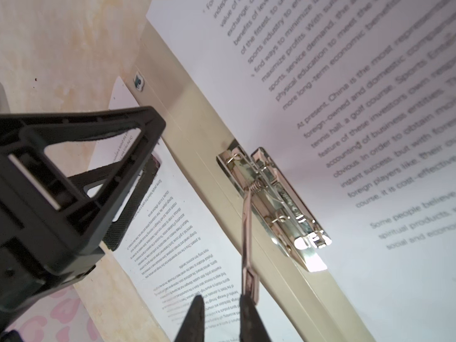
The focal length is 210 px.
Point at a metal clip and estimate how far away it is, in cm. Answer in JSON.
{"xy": [296, 232], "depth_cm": 14.3}
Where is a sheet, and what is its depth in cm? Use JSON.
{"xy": [373, 91], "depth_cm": 10.0}
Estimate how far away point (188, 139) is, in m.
0.169
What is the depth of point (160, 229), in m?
0.229
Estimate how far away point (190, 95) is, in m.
0.156
